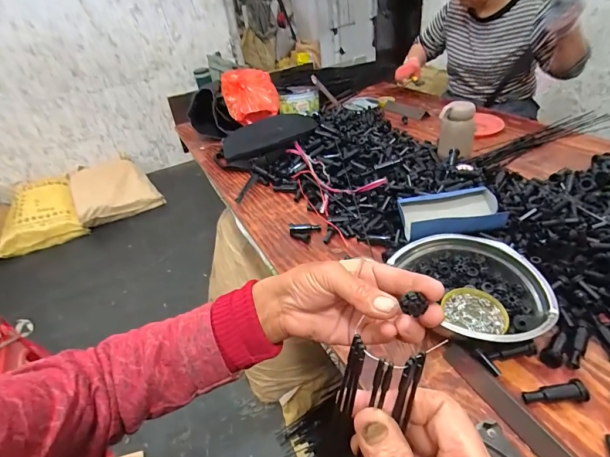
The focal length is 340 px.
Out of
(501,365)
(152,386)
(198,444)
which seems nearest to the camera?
(152,386)

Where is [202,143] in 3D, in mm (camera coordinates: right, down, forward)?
(-370, -305, 1237)

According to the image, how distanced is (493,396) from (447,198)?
13.93 inches

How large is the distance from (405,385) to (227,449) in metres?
1.194

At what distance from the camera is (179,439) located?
1.175m

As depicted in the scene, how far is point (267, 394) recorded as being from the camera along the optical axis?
1.243 metres

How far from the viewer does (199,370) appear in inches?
12.70

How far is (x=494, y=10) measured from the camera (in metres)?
1.429

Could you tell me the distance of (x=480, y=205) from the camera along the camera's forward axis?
64.8 centimetres

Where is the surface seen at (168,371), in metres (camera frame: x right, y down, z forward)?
(-0.129, 0.135, 0.325)

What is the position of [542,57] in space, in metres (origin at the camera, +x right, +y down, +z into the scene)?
(0.857, -0.618, 1.240)

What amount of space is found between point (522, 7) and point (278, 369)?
159.5cm

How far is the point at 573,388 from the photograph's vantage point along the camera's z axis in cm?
39.9

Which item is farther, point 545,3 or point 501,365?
point 545,3

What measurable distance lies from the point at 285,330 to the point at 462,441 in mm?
161

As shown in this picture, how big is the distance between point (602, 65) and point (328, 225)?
6.330 feet

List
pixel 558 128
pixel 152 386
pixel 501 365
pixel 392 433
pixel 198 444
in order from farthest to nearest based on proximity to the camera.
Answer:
pixel 198 444
pixel 558 128
pixel 501 365
pixel 152 386
pixel 392 433

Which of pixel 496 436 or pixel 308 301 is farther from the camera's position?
pixel 496 436

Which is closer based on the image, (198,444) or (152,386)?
(152,386)

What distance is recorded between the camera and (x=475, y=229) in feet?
1.927

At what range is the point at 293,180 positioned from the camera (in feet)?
2.881

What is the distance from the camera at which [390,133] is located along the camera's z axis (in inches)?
42.21

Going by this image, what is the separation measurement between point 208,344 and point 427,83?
2.633 metres
